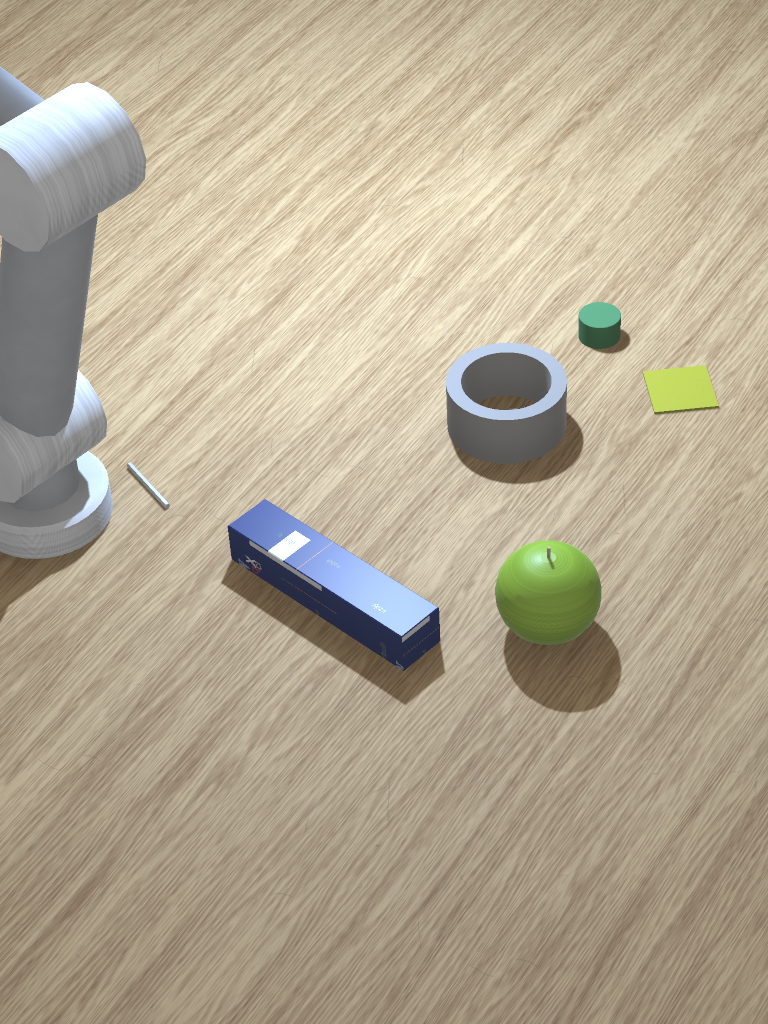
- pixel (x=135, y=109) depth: 2.3 m
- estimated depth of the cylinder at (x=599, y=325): 2.0 m
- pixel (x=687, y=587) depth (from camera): 1.8 m
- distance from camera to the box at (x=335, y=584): 1.8 m
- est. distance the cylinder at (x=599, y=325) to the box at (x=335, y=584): 0.4 m
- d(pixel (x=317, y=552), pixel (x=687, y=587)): 0.3 m
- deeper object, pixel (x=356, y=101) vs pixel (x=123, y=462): pixel (x=356, y=101)
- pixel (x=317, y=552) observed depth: 1.8 m
